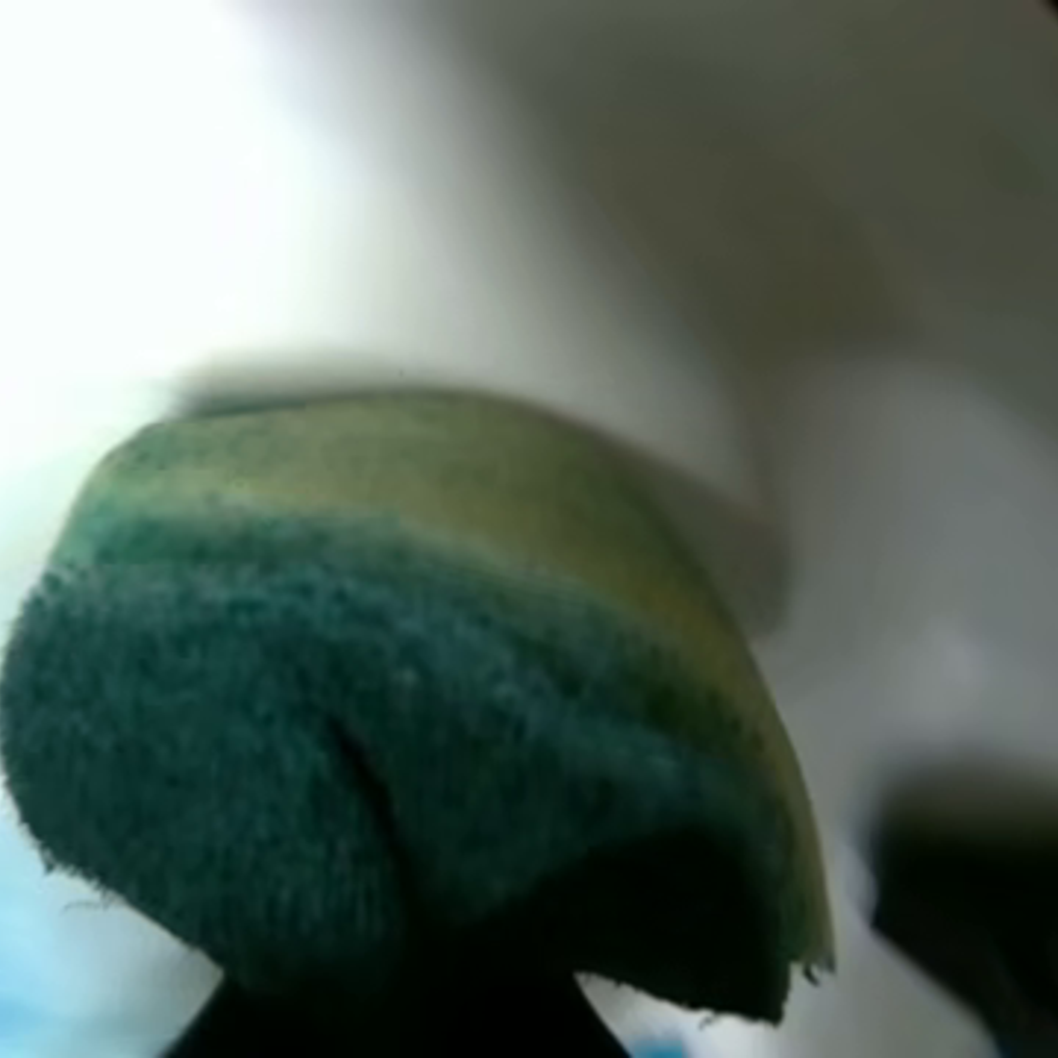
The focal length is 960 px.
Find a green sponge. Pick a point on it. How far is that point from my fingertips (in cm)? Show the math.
Where the fingertips would meet: at (394, 869), depth ≈ 9.5 cm
Green sponge: at (389, 736), depth ≈ 6.5 cm
Forward = object depth − fingertip depth = 6.5 − 9.5 = -3.0 cm
Right of the fingertips ≈ 0.0 cm
Down from the fingertips ≈ -2.0 cm
Total distance = √(forward² + right² + down²) = √((-3.0)² + 0.0² + (-2.0)²) = 3.6 cm
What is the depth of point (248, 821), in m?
0.066
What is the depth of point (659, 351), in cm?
7.6
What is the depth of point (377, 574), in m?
0.064
